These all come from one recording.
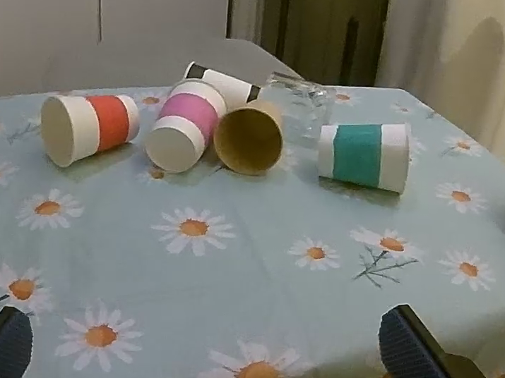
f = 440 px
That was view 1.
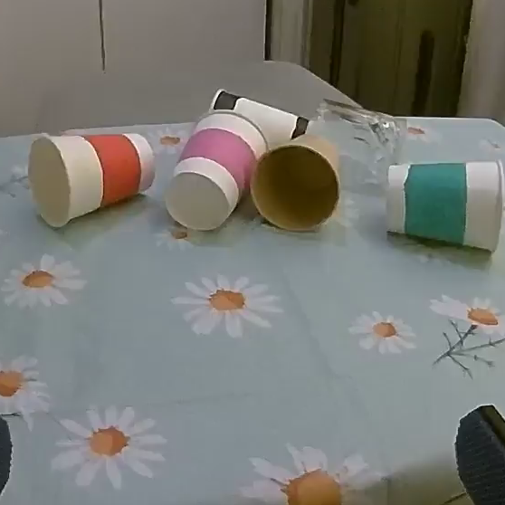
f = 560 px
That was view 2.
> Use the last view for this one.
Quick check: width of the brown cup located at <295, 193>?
7.0 centimetres.
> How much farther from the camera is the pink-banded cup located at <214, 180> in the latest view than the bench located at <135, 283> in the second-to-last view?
10.4 centimetres.
